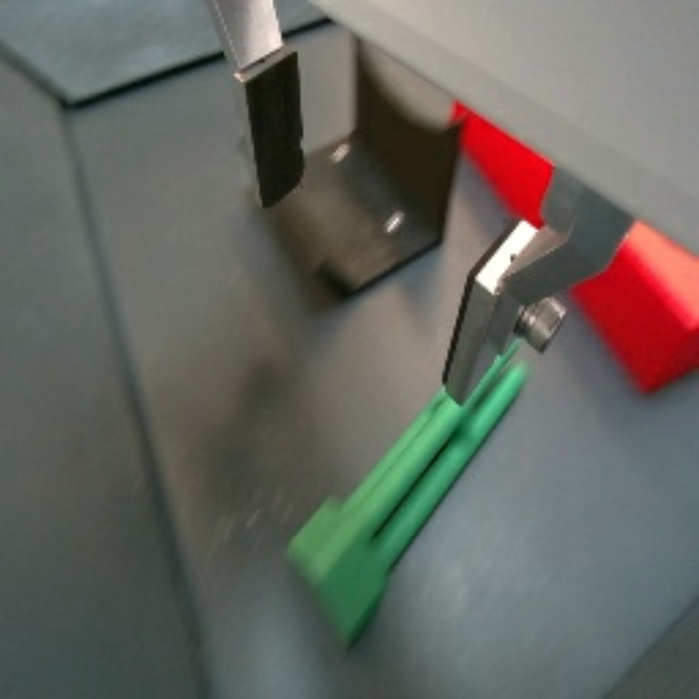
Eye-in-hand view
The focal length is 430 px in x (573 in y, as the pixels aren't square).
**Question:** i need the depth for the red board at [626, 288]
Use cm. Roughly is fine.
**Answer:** 24 centimetres.

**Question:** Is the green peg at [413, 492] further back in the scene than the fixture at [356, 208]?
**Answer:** No.

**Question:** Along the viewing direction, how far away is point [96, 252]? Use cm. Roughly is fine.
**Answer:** 31 centimetres.

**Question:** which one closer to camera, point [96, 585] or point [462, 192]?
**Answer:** Point [96, 585].

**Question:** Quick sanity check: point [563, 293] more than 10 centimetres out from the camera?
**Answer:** Yes.

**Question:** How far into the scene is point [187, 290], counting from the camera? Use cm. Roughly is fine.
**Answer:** 29 centimetres.

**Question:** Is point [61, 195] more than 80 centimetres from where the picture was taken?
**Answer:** No.

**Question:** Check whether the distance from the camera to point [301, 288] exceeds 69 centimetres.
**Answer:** No.

